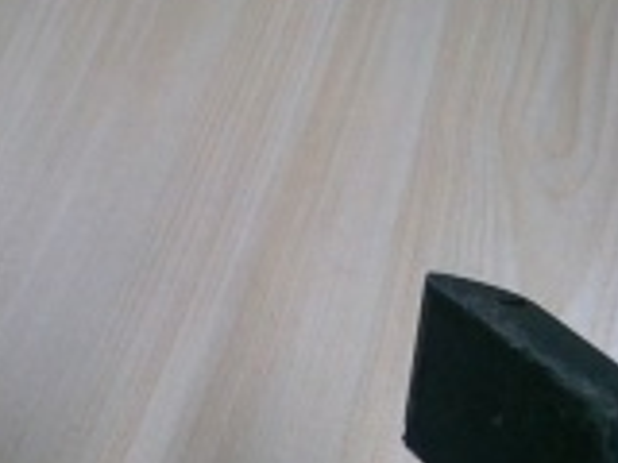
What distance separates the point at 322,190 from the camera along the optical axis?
222 mm

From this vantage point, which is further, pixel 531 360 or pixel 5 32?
pixel 5 32

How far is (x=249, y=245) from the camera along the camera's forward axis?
0.683ft

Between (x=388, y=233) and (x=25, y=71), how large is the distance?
0.110 metres

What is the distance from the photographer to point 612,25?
0.908 feet

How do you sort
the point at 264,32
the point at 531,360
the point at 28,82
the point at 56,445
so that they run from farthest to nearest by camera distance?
the point at 264,32 → the point at 28,82 → the point at 56,445 → the point at 531,360

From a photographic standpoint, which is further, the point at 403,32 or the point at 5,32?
the point at 403,32

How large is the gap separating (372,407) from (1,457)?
0.081 m

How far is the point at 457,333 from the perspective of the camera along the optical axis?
9.9 cm

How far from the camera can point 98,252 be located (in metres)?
0.200

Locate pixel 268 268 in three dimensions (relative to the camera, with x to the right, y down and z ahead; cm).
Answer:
(-1.0, 0.9, 20.5)

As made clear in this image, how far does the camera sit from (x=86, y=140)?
22.0 cm

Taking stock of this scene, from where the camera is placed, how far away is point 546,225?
0.744ft

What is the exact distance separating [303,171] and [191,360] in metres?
0.063

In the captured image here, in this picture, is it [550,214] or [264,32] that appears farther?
[264,32]

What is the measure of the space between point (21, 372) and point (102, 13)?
0.396 feet

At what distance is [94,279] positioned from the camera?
195 mm

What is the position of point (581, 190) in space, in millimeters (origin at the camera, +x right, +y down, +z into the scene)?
(67, -10, 235)

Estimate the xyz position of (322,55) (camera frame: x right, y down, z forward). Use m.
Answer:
(0.002, -0.050, 0.252)

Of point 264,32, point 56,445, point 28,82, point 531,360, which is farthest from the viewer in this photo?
point 264,32

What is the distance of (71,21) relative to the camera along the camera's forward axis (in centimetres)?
24.6

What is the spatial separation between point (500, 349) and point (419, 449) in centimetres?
2.6
